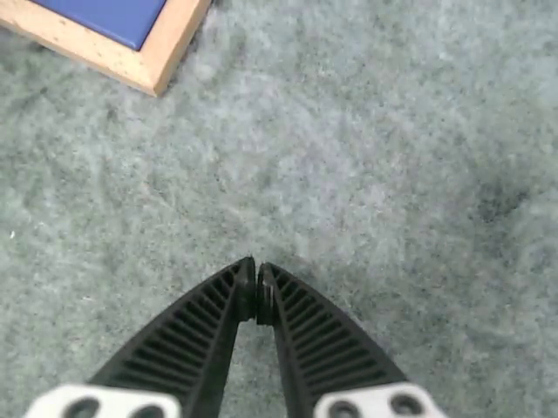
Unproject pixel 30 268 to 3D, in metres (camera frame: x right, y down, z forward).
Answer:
(-0.085, 0.020, 0.130)

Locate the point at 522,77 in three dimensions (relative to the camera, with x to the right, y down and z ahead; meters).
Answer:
(0.090, -0.051, 0.150)

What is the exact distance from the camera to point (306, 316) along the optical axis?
0.343 ft

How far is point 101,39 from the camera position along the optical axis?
0.425ft

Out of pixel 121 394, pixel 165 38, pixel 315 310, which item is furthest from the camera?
pixel 165 38

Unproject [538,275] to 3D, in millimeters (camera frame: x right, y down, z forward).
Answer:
(92, 24, 144)

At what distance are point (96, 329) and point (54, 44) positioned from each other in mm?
95

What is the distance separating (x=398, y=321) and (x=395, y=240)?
2.8 centimetres

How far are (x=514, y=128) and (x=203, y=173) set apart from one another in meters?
0.117

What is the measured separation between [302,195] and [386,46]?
6.4cm

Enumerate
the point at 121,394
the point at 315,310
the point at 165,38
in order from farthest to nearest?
the point at 165,38 → the point at 315,310 → the point at 121,394

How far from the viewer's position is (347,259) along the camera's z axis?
13.8 centimetres

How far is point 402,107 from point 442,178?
0.030 metres

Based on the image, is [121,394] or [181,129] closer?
[121,394]

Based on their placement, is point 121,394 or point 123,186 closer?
point 121,394

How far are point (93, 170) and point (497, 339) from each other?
0.502ft

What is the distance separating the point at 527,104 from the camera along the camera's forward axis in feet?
0.492

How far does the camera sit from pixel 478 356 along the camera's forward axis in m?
0.140

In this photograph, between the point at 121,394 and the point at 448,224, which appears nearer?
the point at 121,394

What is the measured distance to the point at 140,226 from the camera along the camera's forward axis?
0.134m

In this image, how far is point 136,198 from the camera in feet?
0.441

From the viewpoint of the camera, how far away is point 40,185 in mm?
132

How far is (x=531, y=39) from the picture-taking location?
0.152m
